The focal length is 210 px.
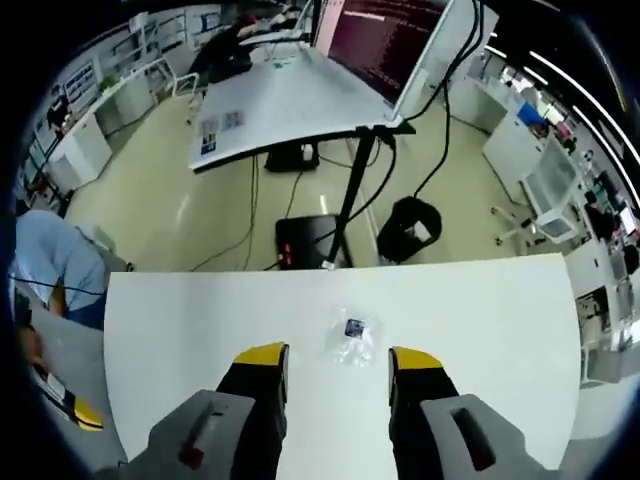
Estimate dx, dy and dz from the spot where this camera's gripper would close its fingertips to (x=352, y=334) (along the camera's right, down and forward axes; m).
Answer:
(0.010, 0.044, 0.109)

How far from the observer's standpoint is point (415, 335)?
0.245 metres

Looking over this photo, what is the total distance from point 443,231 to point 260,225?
1185 mm

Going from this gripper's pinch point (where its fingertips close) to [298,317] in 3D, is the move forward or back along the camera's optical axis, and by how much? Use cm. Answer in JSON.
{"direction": "forward", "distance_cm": 11.0}

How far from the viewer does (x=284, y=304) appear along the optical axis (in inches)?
9.54

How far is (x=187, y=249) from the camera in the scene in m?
1.032

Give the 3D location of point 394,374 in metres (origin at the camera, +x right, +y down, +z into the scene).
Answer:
(0.028, 0.057, 0.083)

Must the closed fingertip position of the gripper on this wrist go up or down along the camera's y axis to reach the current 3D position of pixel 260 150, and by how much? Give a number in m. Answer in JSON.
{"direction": "up", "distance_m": 0.160}

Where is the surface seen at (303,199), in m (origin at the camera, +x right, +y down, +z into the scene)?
(-0.187, -0.314, 1.257)

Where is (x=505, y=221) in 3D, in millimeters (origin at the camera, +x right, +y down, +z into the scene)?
(1644, -283, 1531)

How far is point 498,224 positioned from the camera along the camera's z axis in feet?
4.864

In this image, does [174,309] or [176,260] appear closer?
[174,309]

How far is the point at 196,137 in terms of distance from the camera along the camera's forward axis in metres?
0.189

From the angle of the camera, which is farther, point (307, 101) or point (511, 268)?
point (511, 268)

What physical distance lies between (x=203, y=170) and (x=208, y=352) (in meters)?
0.208

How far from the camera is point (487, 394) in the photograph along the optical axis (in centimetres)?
21.0

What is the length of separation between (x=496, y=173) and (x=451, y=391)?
263.0 centimetres

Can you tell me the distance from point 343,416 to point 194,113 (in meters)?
2.681

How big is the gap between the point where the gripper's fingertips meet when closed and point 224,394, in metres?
0.089

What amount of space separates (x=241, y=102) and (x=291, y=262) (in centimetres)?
85.0

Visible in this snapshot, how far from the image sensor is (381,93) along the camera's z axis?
20.1 centimetres

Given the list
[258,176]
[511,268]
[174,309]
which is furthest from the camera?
[258,176]

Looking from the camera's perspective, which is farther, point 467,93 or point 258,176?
point 467,93

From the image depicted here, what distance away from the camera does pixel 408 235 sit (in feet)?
3.255

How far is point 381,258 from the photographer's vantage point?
1.175 m

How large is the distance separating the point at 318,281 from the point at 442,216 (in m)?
1.408

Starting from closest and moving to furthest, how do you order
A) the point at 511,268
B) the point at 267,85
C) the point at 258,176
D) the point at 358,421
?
the point at 358,421 → the point at 267,85 → the point at 511,268 → the point at 258,176
